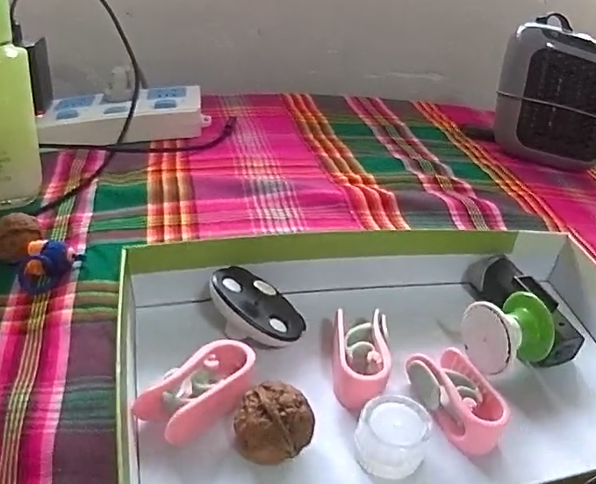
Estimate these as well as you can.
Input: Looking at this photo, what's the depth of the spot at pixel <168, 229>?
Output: 31.3 cm
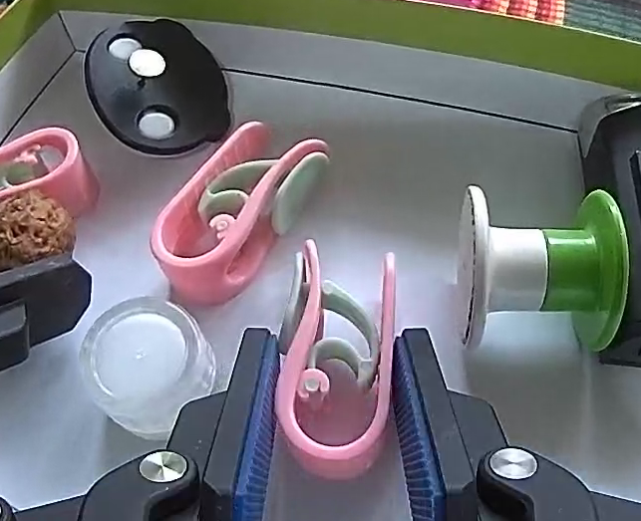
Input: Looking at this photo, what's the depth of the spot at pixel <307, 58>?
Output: 17.1 cm
